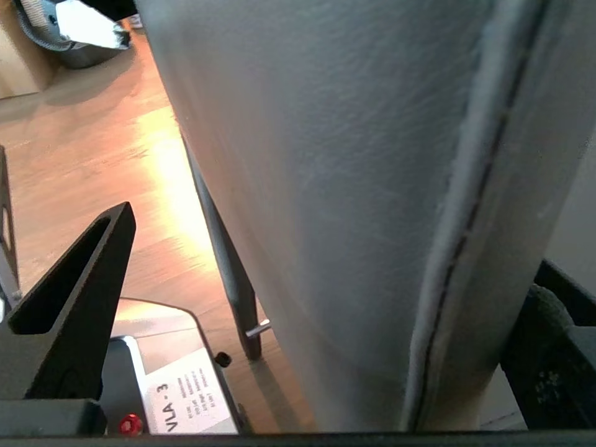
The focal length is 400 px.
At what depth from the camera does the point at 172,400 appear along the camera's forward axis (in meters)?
0.486

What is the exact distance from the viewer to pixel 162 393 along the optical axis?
1.614 feet

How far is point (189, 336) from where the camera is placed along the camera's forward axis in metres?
0.530

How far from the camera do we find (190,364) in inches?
19.66

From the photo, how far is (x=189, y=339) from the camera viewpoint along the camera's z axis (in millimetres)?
527
